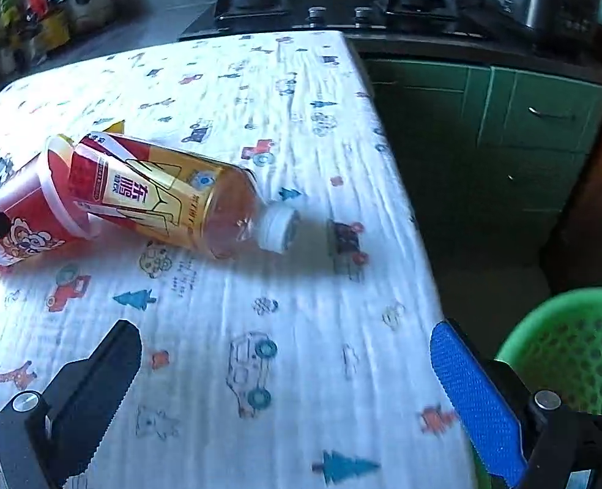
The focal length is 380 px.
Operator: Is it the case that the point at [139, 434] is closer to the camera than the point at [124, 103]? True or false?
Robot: true
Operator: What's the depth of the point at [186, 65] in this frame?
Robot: 21.1in
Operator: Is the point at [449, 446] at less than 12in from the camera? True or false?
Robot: true
